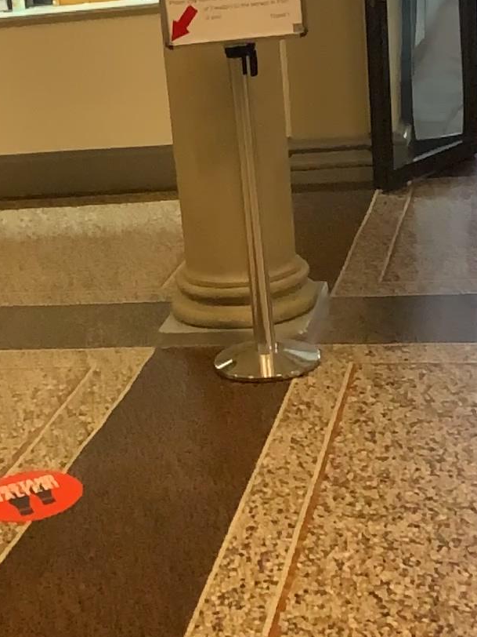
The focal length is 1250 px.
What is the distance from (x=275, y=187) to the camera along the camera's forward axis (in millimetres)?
4064

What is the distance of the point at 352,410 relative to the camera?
369 cm

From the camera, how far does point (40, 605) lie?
279 centimetres

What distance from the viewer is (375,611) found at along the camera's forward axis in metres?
2.66

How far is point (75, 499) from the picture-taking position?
10.8ft

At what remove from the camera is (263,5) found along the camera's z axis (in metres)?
3.73

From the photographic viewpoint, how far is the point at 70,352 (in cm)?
439

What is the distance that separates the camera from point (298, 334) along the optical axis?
14.0ft

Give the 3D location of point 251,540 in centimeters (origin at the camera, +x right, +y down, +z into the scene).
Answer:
(3, 53, 300)

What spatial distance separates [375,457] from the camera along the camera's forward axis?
11.1ft
